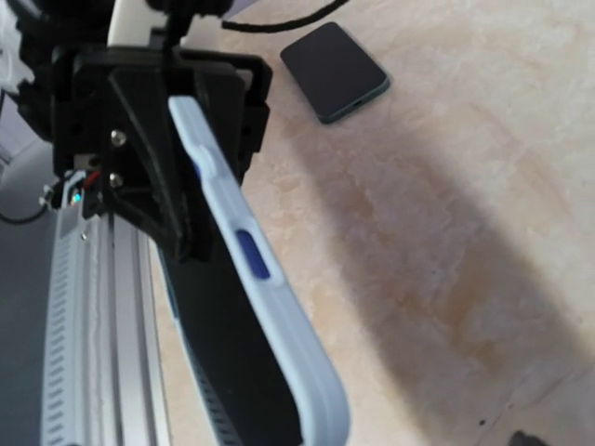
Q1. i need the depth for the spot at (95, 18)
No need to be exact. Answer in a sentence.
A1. Along the camera's viewing axis, the spot at (95, 18) is 233 millimeters out.

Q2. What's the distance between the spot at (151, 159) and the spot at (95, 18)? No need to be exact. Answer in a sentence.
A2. The spot at (95, 18) lies at a distance from the spot at (151, 159) of about 128 millimeters.

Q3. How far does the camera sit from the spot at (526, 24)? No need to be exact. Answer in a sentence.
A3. Measured from the camera, the spot at (526, 24) is 370 millimeters away.

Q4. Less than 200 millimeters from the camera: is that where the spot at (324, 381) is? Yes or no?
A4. yes

